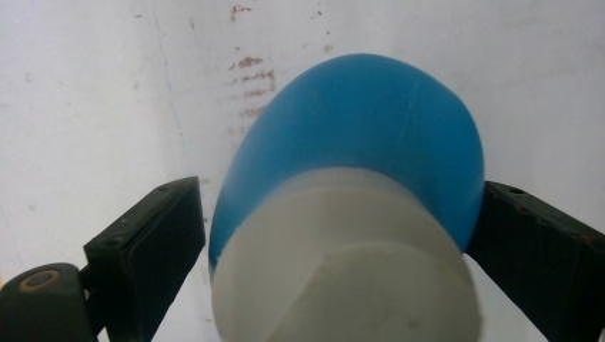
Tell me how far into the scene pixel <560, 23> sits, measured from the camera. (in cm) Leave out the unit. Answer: 19
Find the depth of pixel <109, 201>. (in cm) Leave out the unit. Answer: 24
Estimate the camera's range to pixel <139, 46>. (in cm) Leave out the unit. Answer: 21
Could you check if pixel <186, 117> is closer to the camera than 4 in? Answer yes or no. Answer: no
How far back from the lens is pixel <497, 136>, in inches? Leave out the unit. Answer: 8
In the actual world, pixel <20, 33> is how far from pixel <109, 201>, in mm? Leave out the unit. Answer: 133
